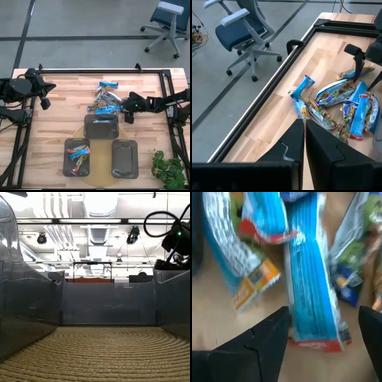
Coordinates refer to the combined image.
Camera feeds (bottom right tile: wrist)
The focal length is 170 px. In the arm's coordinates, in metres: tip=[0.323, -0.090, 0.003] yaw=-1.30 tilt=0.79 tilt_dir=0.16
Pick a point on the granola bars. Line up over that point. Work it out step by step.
Granola bars: pixel (312, 276)
Going straight down, the gripper lands at: (328, 315)
Offset right in the image ≈ -0.012 m
Offset up in the image ≈ 0.019 m
Image right, in the arm's axes = (cos(yaw), sin(yaw)) = (cos(-1.30), sin(-1.30)) = (0.267, -0.964)
Image up, in the arm's axes = (-sin(yaw), cos(yaw)) = (0.964, 0.267)
Move = offset right × image right + offset up × image up = -0.012 × (0.267, -0.964) + 0.019 × (0.964, 0.267) = (0.015, 0.017) m
Target = tip + move = (0.323, -0.090) + (0.015, 0.017) = (0.338, -0.073) m
Length of the move = √(0.015² + 0.017²) = 0.023 m
Lined up to begin with (within 0.02 m)? 0.023 ≥ 0.02, so no
